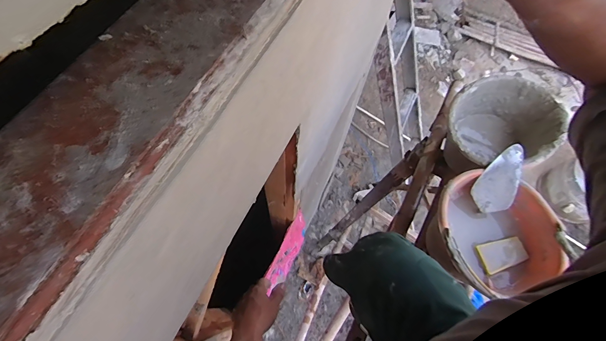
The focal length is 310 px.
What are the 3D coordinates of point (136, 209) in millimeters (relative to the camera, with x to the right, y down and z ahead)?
(-112, 26, 205)

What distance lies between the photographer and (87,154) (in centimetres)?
20.1

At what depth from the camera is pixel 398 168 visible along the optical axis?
114.0 centimetres

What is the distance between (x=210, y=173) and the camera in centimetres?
28.8

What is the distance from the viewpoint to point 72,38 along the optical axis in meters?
0.265

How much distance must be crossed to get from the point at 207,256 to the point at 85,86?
236 mm

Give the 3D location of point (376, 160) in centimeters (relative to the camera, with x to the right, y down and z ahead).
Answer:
(67.0, -9.0, 278.9)

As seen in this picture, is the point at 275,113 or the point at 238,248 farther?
the point at 238,248

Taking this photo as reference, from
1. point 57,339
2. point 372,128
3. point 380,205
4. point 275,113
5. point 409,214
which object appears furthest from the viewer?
point 372,128

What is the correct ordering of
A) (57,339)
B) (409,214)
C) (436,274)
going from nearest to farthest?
1. (57,339)
2. (436,274)
3. (409,214)

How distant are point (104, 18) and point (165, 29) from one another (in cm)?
8.2

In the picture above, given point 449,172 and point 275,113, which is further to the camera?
point 449,172

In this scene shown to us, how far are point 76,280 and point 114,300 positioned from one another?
4.6 centimetres

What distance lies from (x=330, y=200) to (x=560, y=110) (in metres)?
1.833

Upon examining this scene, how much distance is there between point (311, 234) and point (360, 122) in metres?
1.155

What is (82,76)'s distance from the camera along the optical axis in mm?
223

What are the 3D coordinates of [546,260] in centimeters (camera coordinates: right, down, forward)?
(53.1, 19.6, 66.5)

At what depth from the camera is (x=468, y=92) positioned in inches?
31.46

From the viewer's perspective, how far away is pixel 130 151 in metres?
0.203

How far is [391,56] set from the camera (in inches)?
49.04

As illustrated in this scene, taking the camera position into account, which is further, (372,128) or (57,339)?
(372,128)

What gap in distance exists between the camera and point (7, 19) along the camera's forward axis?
0.097 metres

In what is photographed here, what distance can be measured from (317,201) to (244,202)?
2100 millimetres
